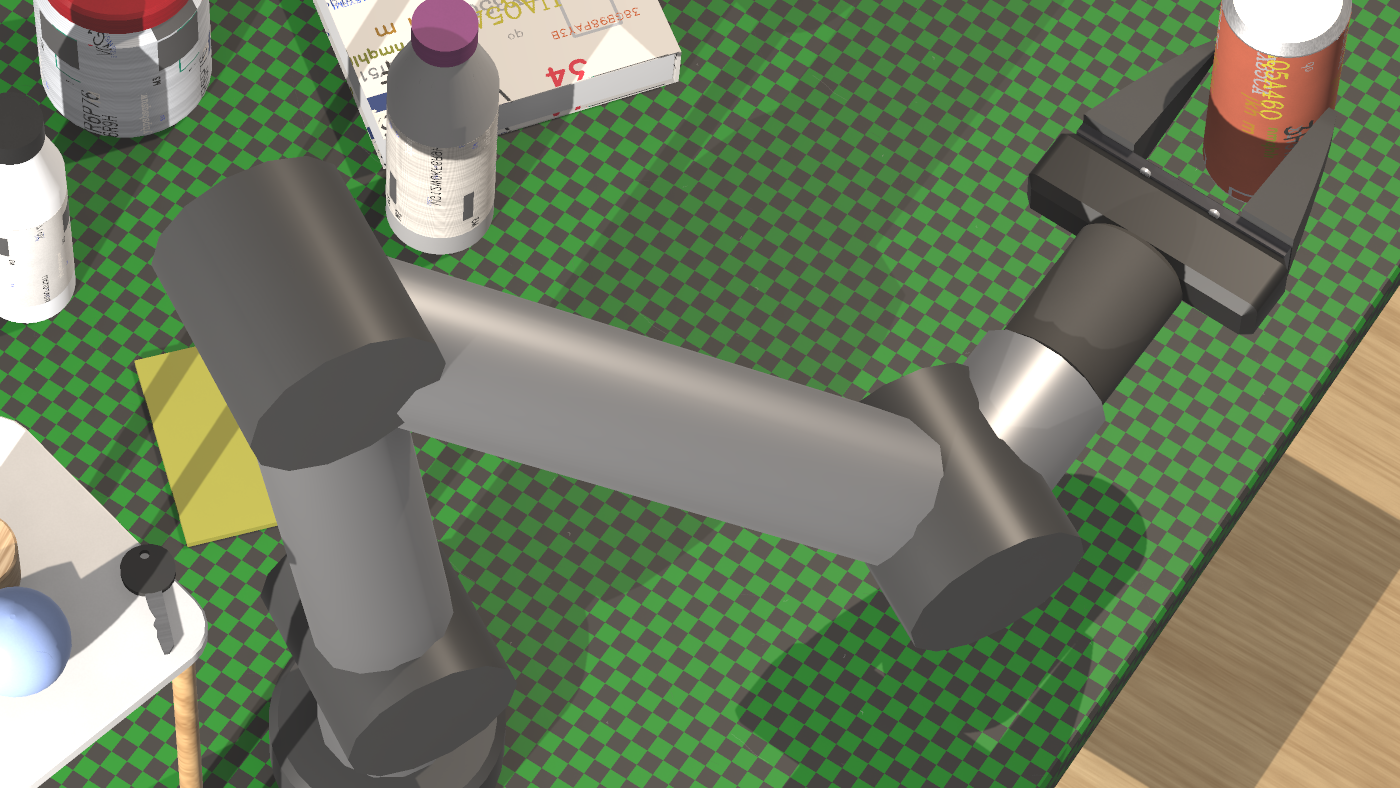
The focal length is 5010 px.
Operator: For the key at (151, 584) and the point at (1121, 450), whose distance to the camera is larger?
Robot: point at (1121, 450)
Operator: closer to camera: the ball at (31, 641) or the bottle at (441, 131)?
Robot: ball
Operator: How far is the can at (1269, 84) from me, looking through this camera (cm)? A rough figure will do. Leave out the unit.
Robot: 206
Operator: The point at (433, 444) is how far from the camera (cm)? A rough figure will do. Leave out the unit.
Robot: 231
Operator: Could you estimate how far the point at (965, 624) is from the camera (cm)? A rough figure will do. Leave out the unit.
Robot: 201
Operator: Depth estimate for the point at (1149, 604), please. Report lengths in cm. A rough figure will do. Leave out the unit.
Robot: 229
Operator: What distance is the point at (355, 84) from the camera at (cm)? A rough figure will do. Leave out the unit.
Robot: 239
